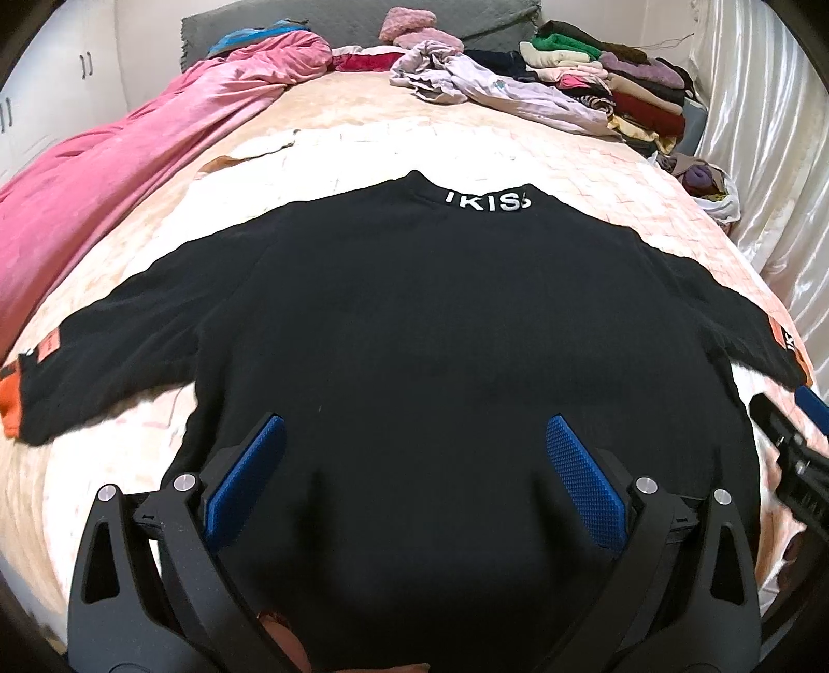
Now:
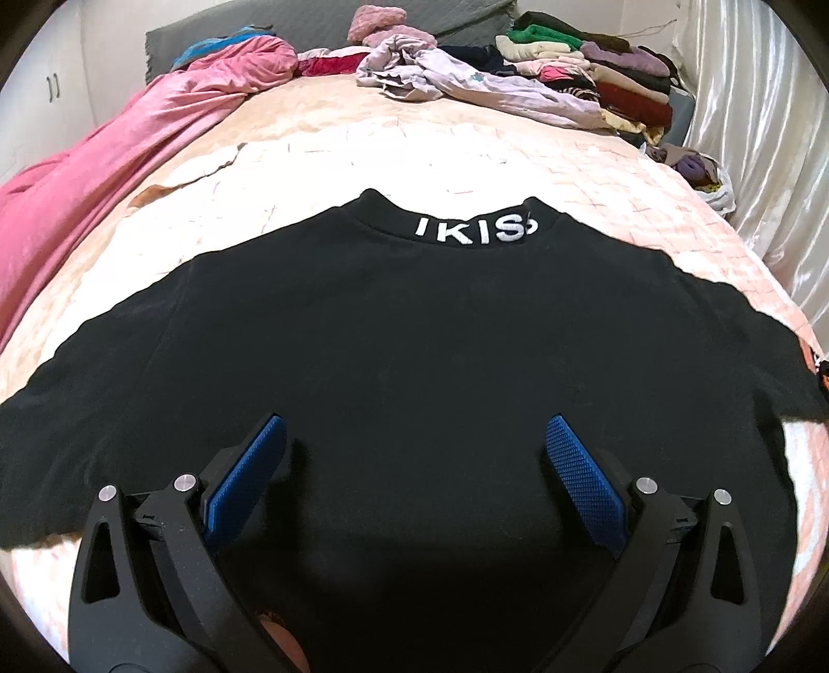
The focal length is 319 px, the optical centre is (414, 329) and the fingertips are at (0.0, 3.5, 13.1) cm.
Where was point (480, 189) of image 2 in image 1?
[492, 177]
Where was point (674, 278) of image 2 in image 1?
[639, 249]
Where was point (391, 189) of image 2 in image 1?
[429, 172]
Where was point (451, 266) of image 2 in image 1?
[468, 222]
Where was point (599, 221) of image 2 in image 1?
[583, 205]
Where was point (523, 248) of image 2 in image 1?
[519, 216]
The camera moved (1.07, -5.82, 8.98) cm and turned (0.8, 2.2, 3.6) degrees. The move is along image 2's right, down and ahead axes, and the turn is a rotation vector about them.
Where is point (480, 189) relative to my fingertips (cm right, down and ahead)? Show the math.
In image 1: (492, 177)
Lens distortion: too large to triangulate
Depth: about 27.1 cm
Right of the camera: about 6.2 cm
Down from the camera: about -13.0 cm
From the fingertips = (right, down, depth) - fingertips = (6.2, -13.0, 27.1) - (0.0, 3.5, 13.1) = (6.2, -16.5, 14.0) cm
Would closing now pinch that exact spot? no
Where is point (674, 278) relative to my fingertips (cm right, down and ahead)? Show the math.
In image 1: (639, 249)
Lens distortion: too large to triangulate
Depth: about 18.8 cm
Right of the camera: about 20.7 cm
Down from the camera: about -4.1 cm
From the fingertips = (right, down, depth) - fingertips = (20.7, -4.1, 18.8) - (0.0, 3.5, 13.1) = (20.7, -7.6, 5.7) cm
Would closing now pinch that exact spot? no
